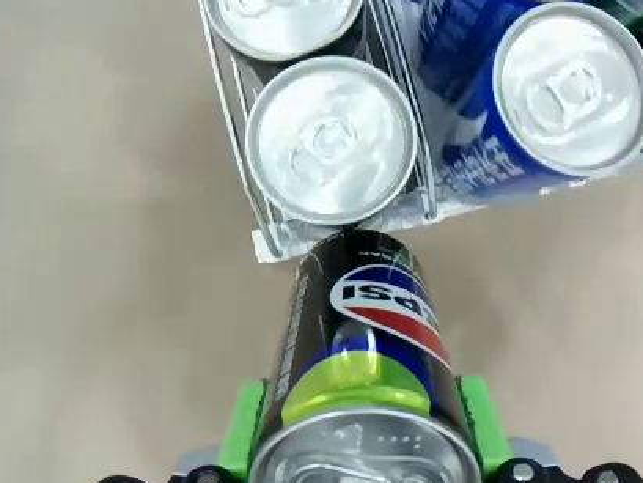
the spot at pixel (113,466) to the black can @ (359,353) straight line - 25.7 cm.
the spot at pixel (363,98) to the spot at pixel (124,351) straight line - 21.5 cm.
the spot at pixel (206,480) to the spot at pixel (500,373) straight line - 22.6 cm.
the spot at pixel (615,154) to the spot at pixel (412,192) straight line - 13.6 cm.
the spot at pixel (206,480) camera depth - 10.5 cm.
